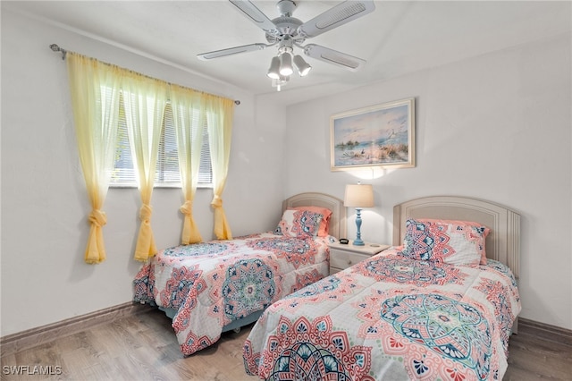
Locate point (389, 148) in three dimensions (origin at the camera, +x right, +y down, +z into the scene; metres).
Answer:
(1.17, -0.47, 3.19)

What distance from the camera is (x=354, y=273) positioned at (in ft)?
6.82

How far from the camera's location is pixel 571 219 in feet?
7.34

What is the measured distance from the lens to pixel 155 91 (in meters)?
2.79

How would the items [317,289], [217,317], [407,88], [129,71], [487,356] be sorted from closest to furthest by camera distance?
[487,356] → [317,289] → [217,317] → [129,71] → [407,88]

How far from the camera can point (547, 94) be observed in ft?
7.72

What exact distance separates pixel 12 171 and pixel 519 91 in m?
4.15

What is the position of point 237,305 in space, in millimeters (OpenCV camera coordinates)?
(-391, 922, 2256)

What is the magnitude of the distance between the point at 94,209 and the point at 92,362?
1.15 metres

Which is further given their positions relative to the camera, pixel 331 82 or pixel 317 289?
pixel 331 82

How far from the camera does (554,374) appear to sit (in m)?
1.88

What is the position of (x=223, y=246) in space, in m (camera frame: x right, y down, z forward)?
(-0.64, 0.58, 2.92)

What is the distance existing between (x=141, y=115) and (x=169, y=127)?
32 centimetres

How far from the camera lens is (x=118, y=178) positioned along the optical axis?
2607mm

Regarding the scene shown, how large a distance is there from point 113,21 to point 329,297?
8.43 feet

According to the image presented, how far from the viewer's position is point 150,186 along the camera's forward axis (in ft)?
8.90

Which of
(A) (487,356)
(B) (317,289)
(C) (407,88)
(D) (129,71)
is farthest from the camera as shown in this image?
(C) (407,88)

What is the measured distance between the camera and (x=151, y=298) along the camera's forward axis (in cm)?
267

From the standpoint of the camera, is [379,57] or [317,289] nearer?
[317,289]

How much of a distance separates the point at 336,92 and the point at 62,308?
3598 mm

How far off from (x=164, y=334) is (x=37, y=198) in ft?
4.81

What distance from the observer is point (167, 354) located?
6.79 feet

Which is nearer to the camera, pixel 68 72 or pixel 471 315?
pixel 471 315
